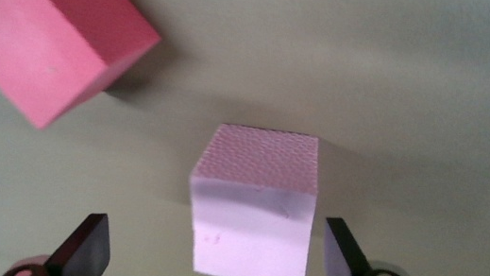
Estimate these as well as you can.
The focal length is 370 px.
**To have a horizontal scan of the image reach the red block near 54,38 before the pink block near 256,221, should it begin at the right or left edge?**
Left

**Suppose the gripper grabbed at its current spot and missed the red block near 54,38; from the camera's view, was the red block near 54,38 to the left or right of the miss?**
Left

